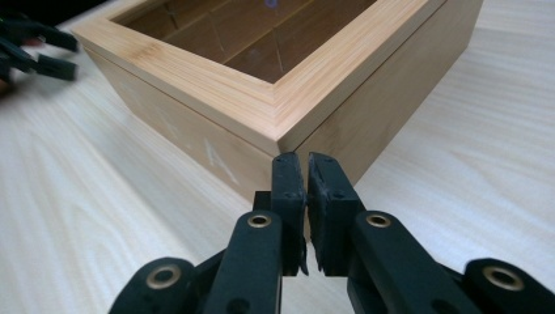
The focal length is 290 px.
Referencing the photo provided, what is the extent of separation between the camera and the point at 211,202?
0.655 ft

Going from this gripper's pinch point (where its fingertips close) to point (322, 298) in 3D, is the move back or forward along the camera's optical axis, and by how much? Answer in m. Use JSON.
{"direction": "forward", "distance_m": 0.034}

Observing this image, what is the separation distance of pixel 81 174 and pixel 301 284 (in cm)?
21.3

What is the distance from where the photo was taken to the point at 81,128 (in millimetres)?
294

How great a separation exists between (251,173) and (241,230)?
0.07 m

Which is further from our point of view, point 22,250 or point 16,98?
point 16,98

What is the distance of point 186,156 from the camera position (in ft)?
0.77

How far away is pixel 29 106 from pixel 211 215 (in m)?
0.32

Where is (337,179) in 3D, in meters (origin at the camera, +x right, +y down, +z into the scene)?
(0.017, 0.007, 0.081)

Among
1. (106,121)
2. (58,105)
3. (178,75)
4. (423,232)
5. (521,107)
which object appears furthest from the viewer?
(58,105)

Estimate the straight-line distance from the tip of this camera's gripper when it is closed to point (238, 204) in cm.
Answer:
9.2

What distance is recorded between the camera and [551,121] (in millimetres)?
185

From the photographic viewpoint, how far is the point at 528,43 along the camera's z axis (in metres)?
0.24

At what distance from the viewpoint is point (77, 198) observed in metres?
0.23

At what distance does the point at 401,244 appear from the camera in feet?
0.20

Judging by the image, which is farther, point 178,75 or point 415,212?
point 415,212

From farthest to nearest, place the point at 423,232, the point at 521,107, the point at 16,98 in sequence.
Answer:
1. the point at 16,98
2. the point at 521,107
3. the point at 423,232

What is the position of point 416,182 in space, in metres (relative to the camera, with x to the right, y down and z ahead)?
(0.087, 0.016, 0.177)

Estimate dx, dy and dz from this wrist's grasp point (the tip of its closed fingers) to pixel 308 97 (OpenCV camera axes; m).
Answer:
(0.004, -0.030, 0.001)

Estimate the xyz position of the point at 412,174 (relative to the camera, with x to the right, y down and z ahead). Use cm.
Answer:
(8.7, 1.2, 18.1)

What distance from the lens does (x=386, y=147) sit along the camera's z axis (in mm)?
199

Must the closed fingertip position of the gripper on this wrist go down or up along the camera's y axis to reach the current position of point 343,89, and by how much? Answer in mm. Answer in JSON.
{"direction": "up", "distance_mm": 35}

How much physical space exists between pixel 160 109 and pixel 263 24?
132mm

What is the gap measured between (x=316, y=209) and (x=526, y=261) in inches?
5.10

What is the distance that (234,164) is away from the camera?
0.16 metres

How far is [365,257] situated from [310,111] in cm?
6.2
